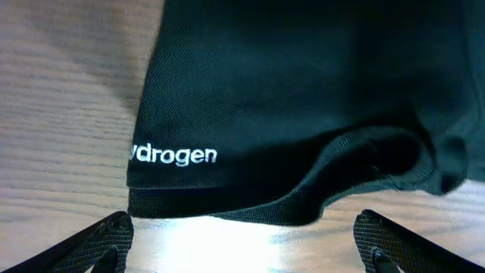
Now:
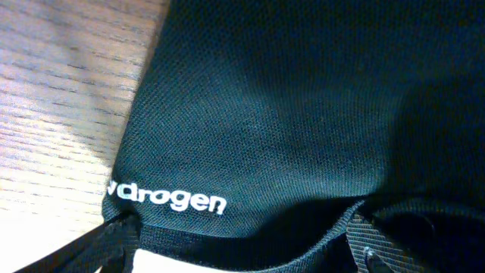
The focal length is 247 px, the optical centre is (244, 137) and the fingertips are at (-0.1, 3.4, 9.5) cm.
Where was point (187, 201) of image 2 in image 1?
[188, 157]
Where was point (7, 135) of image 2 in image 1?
[58, 124]
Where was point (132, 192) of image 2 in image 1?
[148, 153]
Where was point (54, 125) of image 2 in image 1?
[91, 111]
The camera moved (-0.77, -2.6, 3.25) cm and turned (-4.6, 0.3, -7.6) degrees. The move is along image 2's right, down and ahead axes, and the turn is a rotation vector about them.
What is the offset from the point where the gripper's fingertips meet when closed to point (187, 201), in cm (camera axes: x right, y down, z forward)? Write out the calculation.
In image 1: (188, 157)
Lens distortion: small
Without the rotation = (188, 157) rotated by (4.6, -0.3, 7.6) degrees = (186, 130)
Disparity in y = 130 - 201 = -71 px
Pixels from centre = 130 - 137 = -7 px
Depth = (focal length · move down - pixels from centre · move ahead) / disparity = (247 · (-2.6) - (-7) · 3.25) / (-71) = (-642.2 - (-22.75)) / (-71) = -619.45 / (-71) = 8.7 cm
Right of the camera = (x - centre x) · depth / focal length = (187 - 244) · 8.7 / 247 = -2.0 cm
Down from the camera = (y - centre y) · depth / focal length = (201 - 137) · 8.7 / 247 = 2.3 cm
Offset = (right, down, depth) - fingertips = (-2.0, 2.3, 8.7) - (-0.1, 3.4, 9.5) = (-1.9, -1.1, -0.8) cm
If I closed now, would that point be between the fingertips? maybe
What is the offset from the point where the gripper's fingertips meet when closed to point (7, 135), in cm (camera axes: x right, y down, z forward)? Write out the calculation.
In image 1: (58, 124)
Lens distortion: small
Without the rotation = (58, 124) rotated by (4.6, -0.3, 7.6) degrees = (59, 79)
Disparity in y = 79 - 135 = -56 px
Pixels from centre = 79 - 137 = -58 px
Depth = (focal length · move down - pixels from centre · move ahead) / disparity = (247 · (-2.6) - (-58) · 3.25) / (-56) = (-642.2 - (-188.5)) / (-56) = -453.7 / (-56) = 8.1 cm
Right of the camera = (x - centre x) · depth / focal length = (7 - 244) · 8.1 / 247 = -7.8 cm
Down from the camera = (y - centre y) · depth / focal length = (135 - 137) · 8.1 / 247 = -0.1 cm
Offset = (right, down, depth) - fingertips = (-7.8, -0.1, 8.1) - (-0.1, 3.4, 9.5) = (-7.7, -3.5, -1.4) cm
If I closed now, would that point be between the fingertips? no
